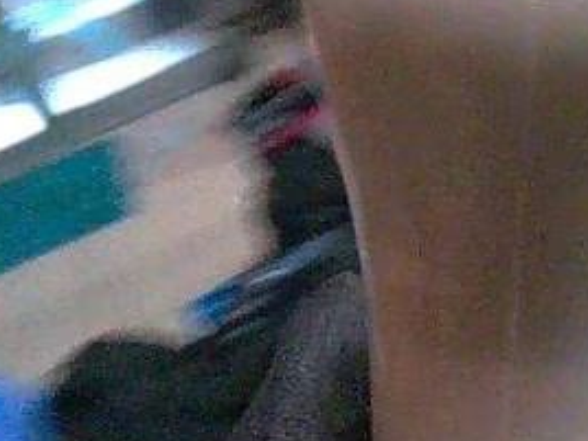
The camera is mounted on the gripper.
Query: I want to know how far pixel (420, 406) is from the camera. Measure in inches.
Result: 2.2 inches
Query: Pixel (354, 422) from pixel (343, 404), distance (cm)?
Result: 0.2 centimetres
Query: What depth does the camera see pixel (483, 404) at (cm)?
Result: 5.3 centimetres
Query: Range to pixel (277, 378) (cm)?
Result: 7.5 centimetres
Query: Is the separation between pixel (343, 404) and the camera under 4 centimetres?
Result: no
